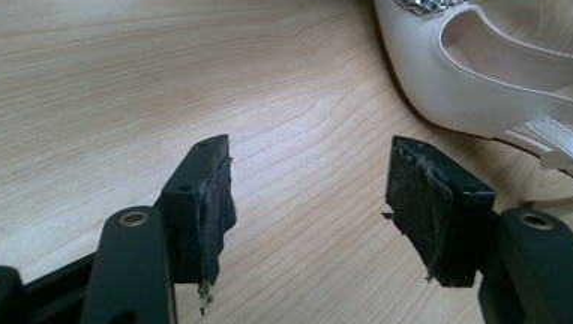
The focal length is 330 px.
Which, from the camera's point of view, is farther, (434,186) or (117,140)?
(117,140)

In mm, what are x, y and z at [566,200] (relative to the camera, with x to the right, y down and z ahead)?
(175, 24, 208)

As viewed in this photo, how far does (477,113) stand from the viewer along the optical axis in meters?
0.19

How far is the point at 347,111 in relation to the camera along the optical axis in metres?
0.20

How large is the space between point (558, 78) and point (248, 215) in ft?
0.69

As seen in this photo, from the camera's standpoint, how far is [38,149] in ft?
0.43

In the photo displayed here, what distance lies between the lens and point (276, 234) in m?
0.16

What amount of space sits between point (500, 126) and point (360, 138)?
0.253 ft

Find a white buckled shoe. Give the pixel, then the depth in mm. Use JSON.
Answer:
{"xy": [471, 59], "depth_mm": 245}

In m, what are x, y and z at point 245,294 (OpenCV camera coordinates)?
(-0.018, 0.058, 0.141)

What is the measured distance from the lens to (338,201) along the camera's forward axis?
17.6cm

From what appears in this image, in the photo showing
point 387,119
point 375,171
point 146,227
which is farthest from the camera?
point 387,119

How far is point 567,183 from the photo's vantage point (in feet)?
0.85

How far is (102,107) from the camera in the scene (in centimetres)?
14.8

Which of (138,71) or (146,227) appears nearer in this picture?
(146,227)

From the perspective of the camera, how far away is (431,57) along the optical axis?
201 mm

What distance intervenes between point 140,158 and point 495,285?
5.40 inches

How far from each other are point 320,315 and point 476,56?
0.21 metres
